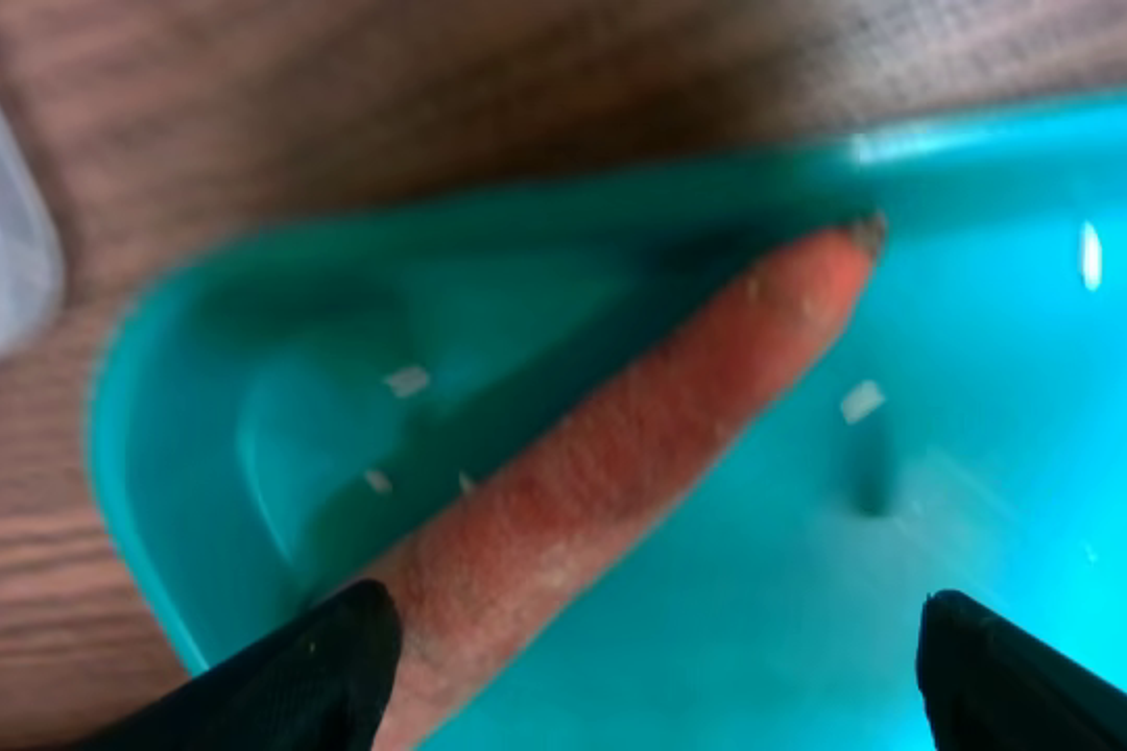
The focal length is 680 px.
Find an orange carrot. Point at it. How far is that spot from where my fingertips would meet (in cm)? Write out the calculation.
Where the fingertips would meet: at (653, 617), depth ≈ 9.5 cm
Orange carrot: at (489, 570), depth ≈ 9.3 cm
Ahead = object depth − fingertip depth = 9.3 − 9.5 = -0.2 cm
Right of the fingertips ≈ -2.3 cm
Down from the fingertips ≈ -0.7 cm
Straight-line distance = √(ahead² + right² + down²) = √((-0.2)² + (-2.3)² + (-0.7)²) = 2.4 cm
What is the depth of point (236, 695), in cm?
6.2
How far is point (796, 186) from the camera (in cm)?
7.9
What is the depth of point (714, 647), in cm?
12.6
